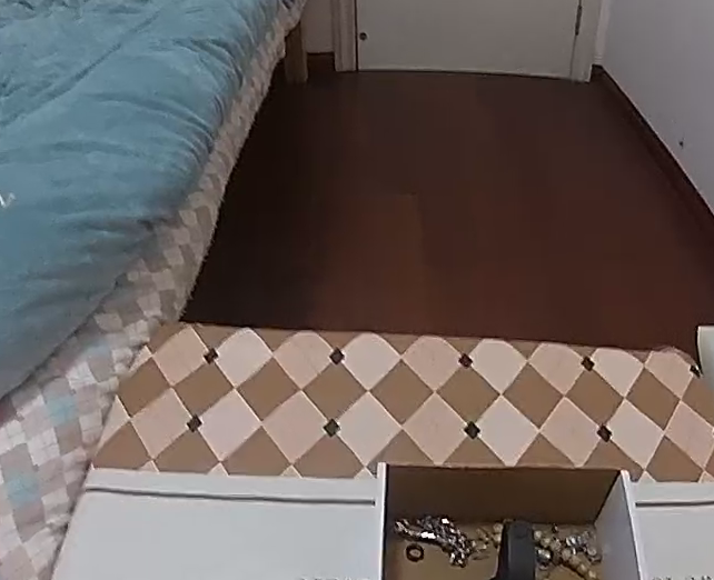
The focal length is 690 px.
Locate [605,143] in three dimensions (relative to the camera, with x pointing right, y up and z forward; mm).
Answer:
(768, 478, 2011)

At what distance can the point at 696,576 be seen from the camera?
454 mm

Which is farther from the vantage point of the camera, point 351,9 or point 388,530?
point 351,9

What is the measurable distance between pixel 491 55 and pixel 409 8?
342 mm

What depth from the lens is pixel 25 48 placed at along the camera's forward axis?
1.143 metres

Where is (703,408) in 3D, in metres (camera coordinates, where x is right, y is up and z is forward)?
(0.334, -0.102, 0.590)

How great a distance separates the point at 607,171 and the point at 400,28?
0.919m

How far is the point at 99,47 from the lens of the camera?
110.3 cm

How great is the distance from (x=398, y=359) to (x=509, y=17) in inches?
78.91

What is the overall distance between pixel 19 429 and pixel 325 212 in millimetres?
1200

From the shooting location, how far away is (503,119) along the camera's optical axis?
2103 millimetres

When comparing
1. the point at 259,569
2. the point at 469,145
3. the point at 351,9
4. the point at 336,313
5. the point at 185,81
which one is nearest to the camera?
the point at 259,569

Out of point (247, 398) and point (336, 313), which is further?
point (336, 313)

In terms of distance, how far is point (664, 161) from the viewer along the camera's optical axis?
6.036 ft

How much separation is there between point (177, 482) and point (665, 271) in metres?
1.331

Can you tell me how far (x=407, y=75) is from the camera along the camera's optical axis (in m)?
2.398

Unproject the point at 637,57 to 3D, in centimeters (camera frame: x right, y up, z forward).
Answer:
(89.3, 78.4, 199.5)

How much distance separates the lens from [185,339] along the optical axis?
2.172 feet

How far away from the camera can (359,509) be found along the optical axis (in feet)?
1.676

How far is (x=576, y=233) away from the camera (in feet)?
5.305

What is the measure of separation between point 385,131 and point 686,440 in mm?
1594

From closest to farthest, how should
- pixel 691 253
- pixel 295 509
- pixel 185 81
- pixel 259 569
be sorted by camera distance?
pixel 259 569 → pixel 295 509 → pixel 185 81 → pixel 691 253

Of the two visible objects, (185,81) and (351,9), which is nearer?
(185,81)
